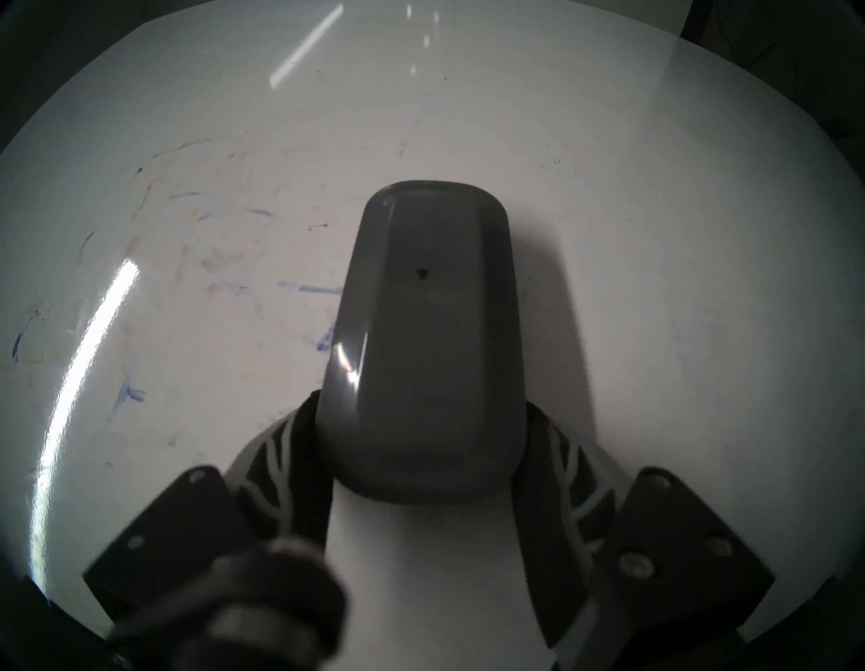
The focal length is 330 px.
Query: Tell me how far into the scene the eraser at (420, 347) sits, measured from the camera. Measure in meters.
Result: It's about 0.097 m away.
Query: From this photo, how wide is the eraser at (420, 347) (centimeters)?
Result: Around 6.0 cm across.
